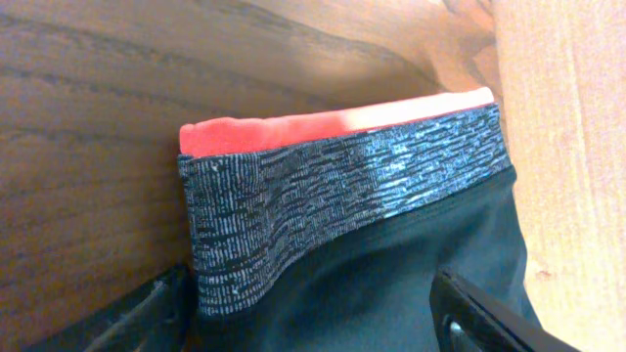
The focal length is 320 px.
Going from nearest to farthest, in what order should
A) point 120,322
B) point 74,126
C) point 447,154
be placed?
point 120,322 < point 74,126 < point 447,154

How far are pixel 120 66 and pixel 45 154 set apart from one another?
31 mm

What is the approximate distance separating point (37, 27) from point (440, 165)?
5.47 inches

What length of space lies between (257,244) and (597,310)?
319mm

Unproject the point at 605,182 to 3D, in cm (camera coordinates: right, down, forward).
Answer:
(23.0, 0.6, 24.5)

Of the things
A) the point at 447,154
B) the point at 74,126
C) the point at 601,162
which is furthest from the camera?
the point at 601,162

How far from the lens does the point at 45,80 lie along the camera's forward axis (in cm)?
8.1

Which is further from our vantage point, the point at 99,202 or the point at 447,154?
the point at 447,154

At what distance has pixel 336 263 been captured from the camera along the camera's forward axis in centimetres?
11.0

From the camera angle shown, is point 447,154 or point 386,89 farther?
point 386,89

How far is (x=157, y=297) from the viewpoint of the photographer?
7.6 centimetres

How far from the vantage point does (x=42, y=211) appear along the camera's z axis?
0.257ft

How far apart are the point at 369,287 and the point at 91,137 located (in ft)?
0.33

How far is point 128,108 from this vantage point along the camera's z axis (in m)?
0.09

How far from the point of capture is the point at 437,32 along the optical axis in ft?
0.72

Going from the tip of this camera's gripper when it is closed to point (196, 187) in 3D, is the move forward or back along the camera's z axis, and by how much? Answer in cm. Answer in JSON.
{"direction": "back", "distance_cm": 1.9}

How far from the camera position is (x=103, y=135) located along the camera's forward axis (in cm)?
8.8

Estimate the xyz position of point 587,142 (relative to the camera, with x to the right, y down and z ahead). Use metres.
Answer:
(0.221, -0.026, 0.251)

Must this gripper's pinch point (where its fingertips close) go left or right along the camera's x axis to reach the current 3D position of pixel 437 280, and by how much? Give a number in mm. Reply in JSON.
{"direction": "right", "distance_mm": 38}

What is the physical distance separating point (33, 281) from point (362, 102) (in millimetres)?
141

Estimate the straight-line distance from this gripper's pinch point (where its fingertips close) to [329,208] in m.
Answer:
0.03

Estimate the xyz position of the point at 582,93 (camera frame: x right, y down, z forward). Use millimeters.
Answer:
(217, -65, 250)

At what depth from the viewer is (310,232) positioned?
0.10m

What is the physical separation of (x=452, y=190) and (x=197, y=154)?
105 mm

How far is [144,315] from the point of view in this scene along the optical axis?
0.231 feet

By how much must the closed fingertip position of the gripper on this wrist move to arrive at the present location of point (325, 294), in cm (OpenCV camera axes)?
(0.5, 0.6, 1.2)

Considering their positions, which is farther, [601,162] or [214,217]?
[601,162]
